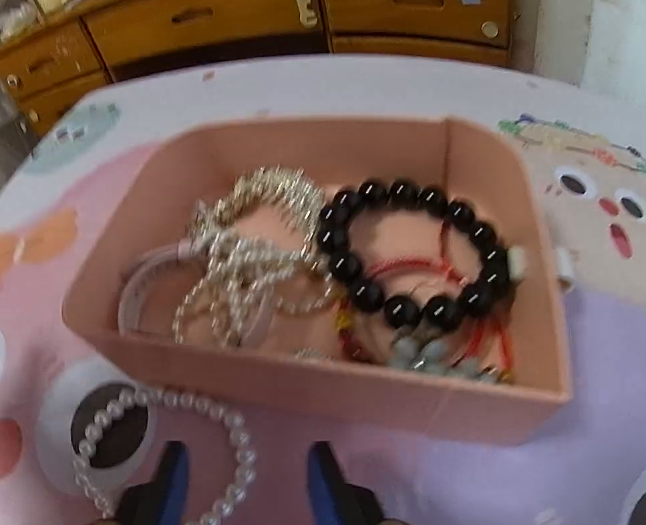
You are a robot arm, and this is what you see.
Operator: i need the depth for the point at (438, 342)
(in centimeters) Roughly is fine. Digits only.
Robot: 14
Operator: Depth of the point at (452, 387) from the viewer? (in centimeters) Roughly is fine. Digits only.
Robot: 10
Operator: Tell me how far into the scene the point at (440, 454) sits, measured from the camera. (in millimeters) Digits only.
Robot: 132
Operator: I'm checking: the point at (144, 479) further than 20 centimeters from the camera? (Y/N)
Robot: N.
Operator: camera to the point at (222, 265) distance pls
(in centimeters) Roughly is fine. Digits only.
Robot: 16
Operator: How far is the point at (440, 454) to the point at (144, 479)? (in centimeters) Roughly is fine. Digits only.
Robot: 11
